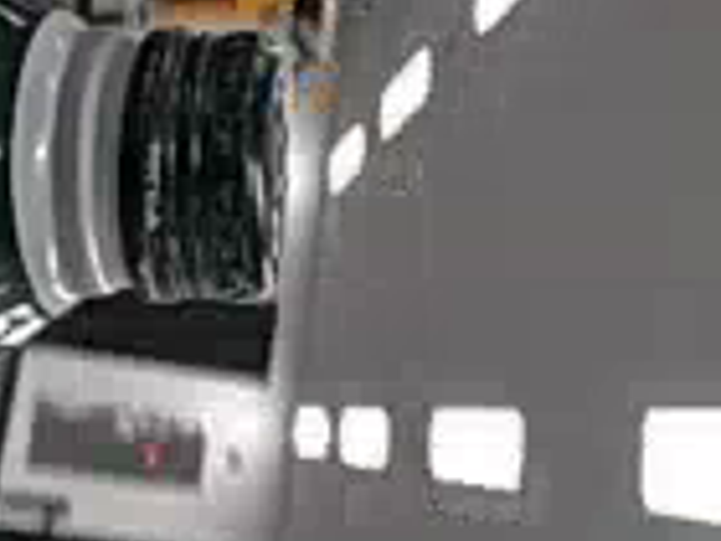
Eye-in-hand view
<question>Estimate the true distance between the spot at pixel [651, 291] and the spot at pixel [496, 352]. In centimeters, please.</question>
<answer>Roughly 154.8 cm.</answer>
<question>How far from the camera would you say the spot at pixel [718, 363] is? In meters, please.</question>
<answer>3.371 m from the camera.</answer>
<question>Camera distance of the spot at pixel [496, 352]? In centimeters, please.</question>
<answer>Looks like 536.9 cm.</answer>
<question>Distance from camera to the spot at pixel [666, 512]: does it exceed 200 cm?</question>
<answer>Yes</answer>
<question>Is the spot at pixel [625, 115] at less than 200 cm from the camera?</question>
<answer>No</answer>
